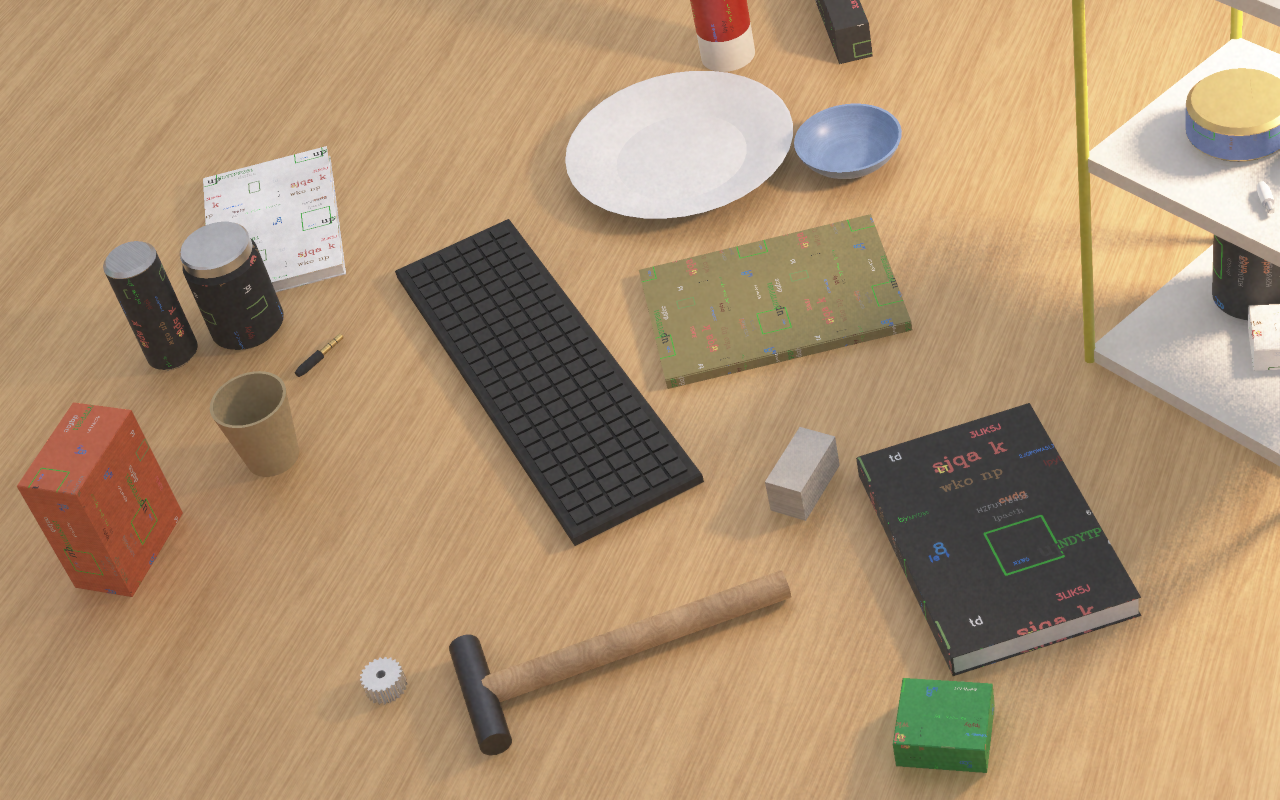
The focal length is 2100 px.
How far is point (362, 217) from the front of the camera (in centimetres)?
222.3

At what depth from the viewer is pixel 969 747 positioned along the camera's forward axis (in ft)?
5.225

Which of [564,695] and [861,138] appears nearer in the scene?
[564,695]

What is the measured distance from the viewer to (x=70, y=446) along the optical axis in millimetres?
1841

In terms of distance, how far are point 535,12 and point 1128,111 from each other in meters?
0.707

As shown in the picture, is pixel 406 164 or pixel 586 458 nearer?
pixel 586 458

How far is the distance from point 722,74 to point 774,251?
286 millimetres

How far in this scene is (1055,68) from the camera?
7.196ft

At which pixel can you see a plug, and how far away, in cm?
[1265,196], 164.2 cm

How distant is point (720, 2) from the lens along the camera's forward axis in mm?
2225

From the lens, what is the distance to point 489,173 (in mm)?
2238

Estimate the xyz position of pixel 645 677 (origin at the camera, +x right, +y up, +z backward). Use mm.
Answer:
(5, -229, -1732)

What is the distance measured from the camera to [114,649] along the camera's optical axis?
1857mm

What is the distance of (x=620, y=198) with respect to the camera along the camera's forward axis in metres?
2.152

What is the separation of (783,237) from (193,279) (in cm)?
57.9

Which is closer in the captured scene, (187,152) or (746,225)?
(746,225)

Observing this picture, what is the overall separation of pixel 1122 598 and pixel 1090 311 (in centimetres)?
29.3

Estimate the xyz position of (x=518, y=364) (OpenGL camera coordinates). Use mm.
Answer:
(-116, 34, -1997)
